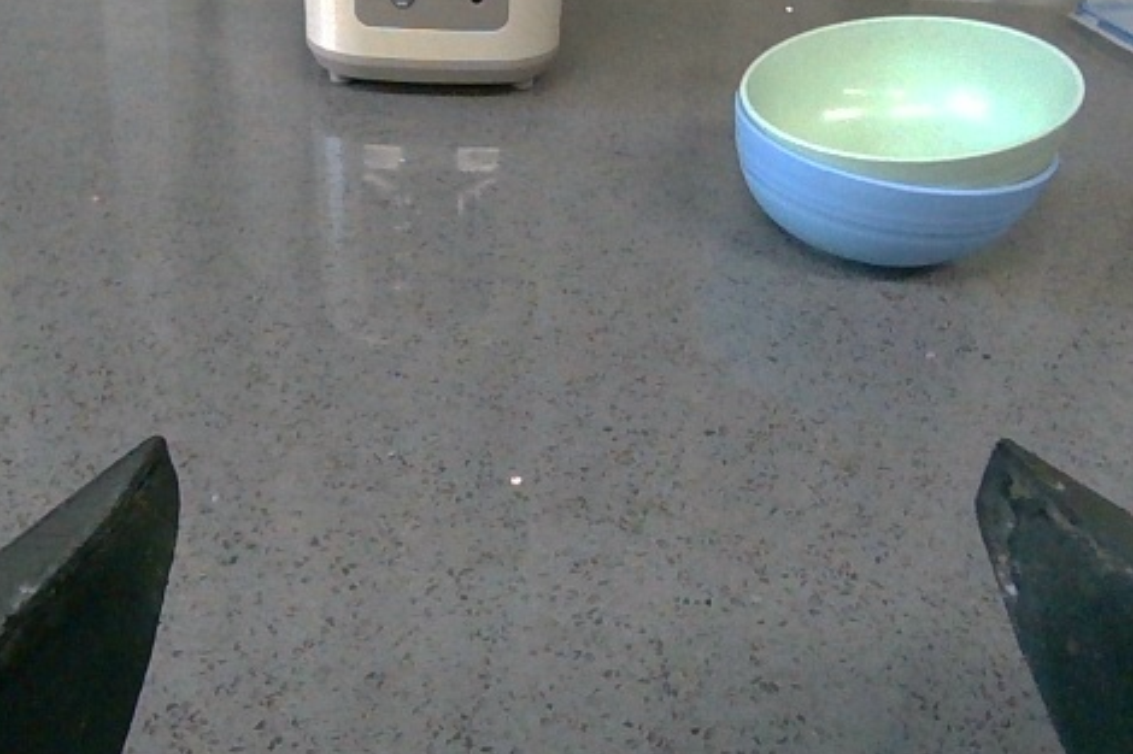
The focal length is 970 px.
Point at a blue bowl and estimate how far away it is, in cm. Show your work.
Position in the image: (861, 220)
Edges: (740, 168), (1014, 222)
Apparent size = √((1014 − 740)² + (222 − 168)²) = 279 px
Actual size ≈ 11.0 cm
Distance from the camera = focal length × actual size ÷ apparent size = 970 × 11.0 ÷ 279 = 38.2 cm
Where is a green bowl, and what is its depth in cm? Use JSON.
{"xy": [953, 102], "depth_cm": 45.3}
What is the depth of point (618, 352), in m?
0.36
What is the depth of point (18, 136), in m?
0.50
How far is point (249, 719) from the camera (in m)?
0.23
